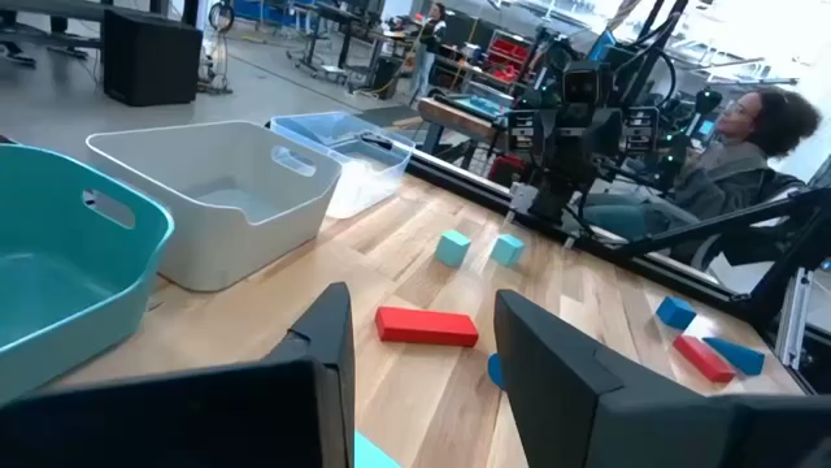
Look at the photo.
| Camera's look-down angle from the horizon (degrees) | 25 |
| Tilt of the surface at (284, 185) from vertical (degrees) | 9 |
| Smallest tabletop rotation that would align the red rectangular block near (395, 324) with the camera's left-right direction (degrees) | 13 |
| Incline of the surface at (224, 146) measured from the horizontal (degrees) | 86 |
